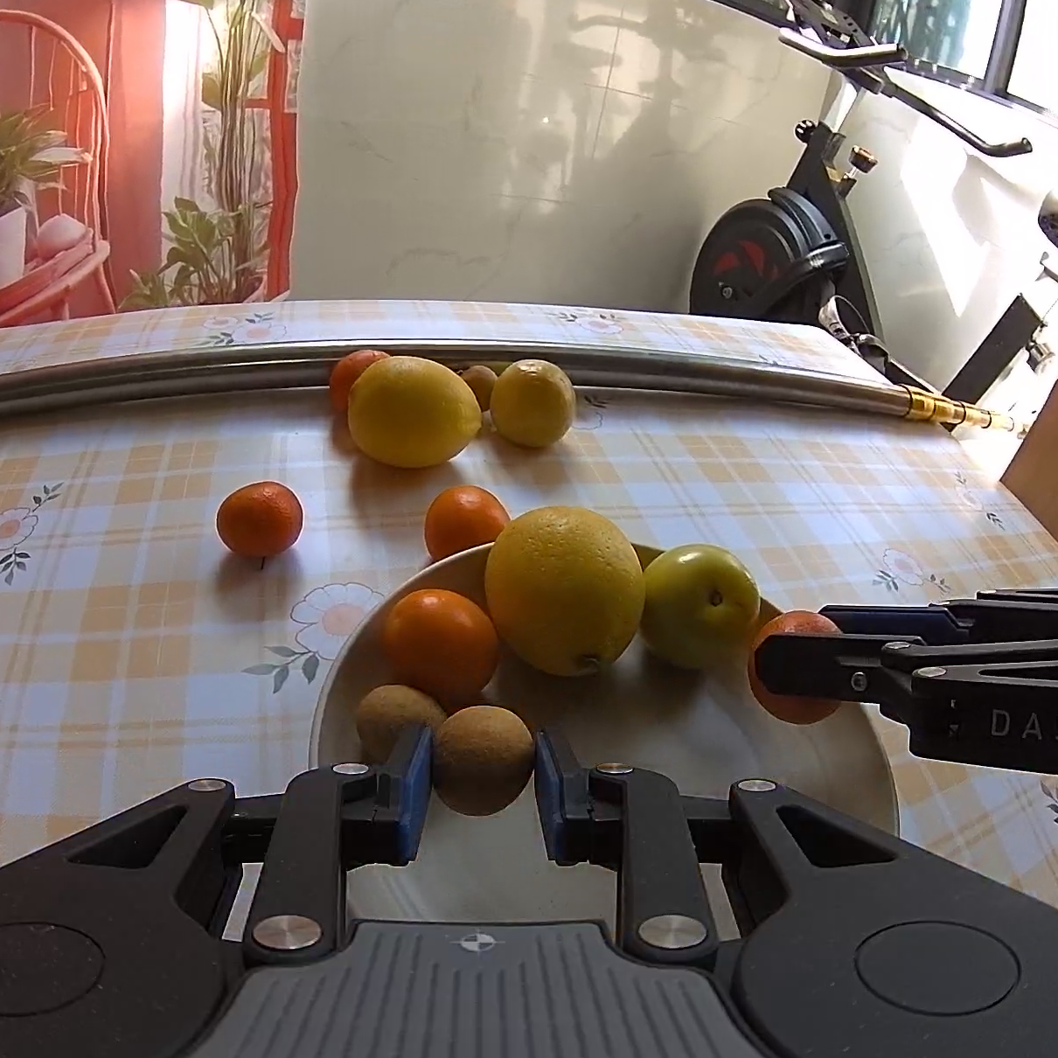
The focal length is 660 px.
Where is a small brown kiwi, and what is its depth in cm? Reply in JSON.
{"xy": [483, 749], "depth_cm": 14.2}
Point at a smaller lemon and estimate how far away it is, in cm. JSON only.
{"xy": [532, 398], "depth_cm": 32.8}
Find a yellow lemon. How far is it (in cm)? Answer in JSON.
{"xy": [411, 414], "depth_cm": 28.9}
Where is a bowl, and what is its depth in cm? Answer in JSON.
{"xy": [698, 729], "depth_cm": 22.8}
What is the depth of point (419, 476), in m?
0.318
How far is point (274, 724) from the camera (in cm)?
21.2
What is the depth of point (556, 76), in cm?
108.8
